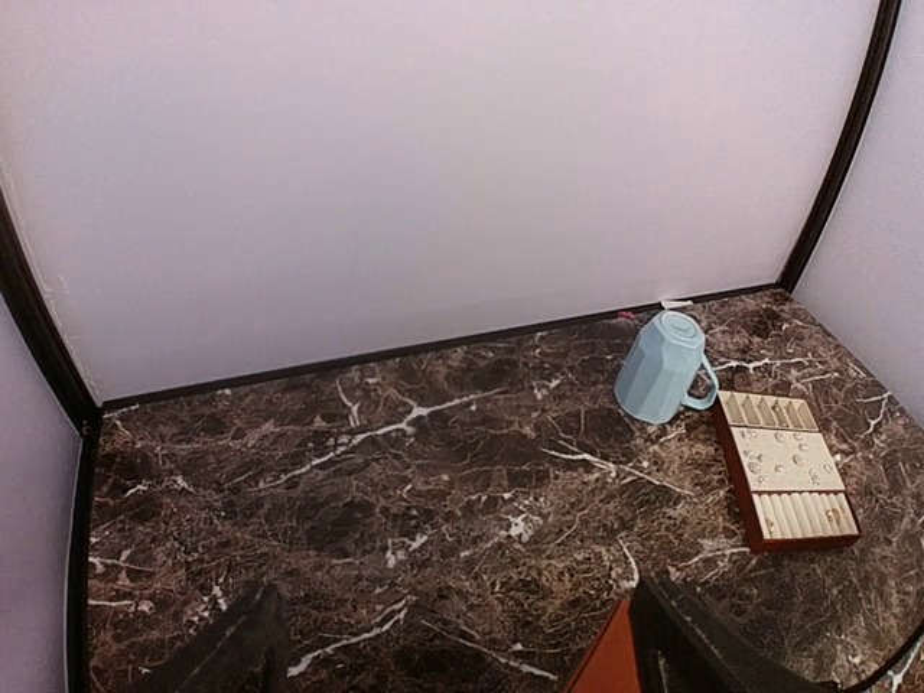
left or right from the gripper to the blue mug @ x=666, y=357: Right
forward reach from the gripper tips to the blue mug @ x=666, y=357: 14.4 inches
